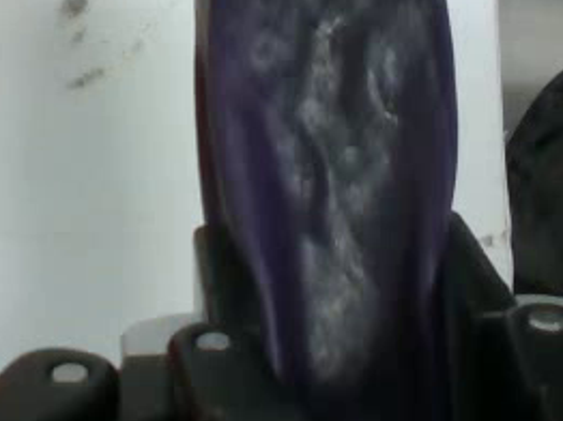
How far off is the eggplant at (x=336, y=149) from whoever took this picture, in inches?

6.9 inches.

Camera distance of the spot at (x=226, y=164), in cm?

17.7 centimeters.

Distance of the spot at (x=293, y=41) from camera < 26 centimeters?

Yes.

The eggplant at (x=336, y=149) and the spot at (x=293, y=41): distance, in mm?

Roughly 16 millimeters.

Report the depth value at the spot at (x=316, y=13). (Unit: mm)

The camera is 177 millimeters from the spot at (x=316, y=13).

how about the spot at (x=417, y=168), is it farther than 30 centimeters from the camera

No.

